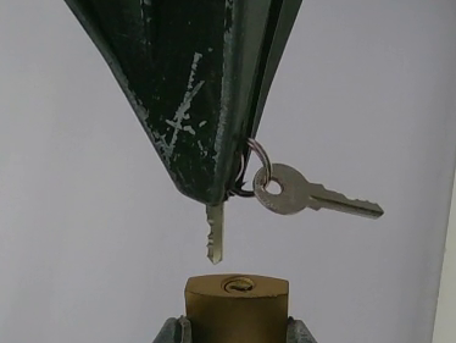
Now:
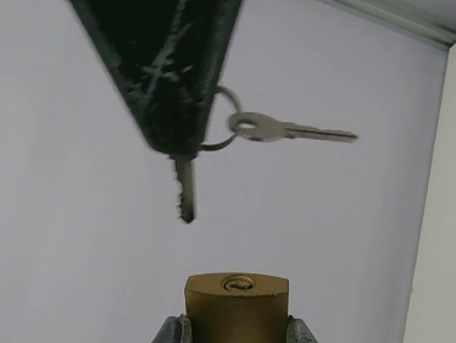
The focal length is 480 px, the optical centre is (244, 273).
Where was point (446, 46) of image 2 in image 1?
out of view
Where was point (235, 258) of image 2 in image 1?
[261, 227]
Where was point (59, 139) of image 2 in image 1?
[79, 120]
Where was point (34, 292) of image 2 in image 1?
[66, 272]
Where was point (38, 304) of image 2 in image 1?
[70, 284]
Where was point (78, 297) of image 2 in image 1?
[108, 275]
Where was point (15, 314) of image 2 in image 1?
[49, 295]
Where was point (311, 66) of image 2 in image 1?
[330, 23]
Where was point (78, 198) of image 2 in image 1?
[101, 177]
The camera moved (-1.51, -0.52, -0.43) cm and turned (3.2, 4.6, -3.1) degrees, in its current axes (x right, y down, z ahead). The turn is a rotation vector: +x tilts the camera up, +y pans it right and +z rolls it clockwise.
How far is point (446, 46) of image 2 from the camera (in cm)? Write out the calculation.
Match in image 1: out of view, so can't triangulate
Depth by eye ≈ 78.8 cm
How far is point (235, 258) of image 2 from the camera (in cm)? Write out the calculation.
Match in image 1: (261, 227)
Lens distortion: small
With the camera's turn undone = (261, 227) rotated by (-3.2, -4.6, 3.1) degrees = (224, 254)
Parallax in x = 224 - 235 = -11 px
Pixels from centre = 224 - 244 = -20 px
Depth = (focal length * move right - pixels from centre * move ahead) / parallax = (480 * (-1.51) - (-20) * (-0.43)) / (-11) = (-724.8 - 8.6) / (-11) = -733.4 / (-11) = 66.7 cm
